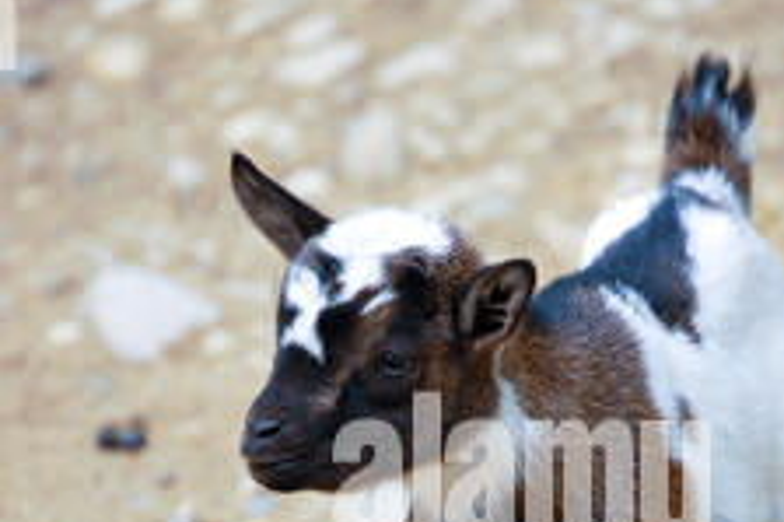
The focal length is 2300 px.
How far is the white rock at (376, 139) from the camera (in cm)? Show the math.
Edges: (373, 105), (373, 183)
Physical size ~ 36.0 cm
Size in the image = 183 - 105 = 78 px
Distance = focal length * physical size / size in the image = 2300 * 36.0 / 78 = 1061.5 cm
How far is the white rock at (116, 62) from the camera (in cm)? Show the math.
Edges: (84, 59), (148, 59)
Physical size ~ 31.7 cm
Size in the image = 148 - 84 = 64 px
Distance = focal length * physical size / size in the image = 2300 * 31.7 / 64 = 1139.2 cm
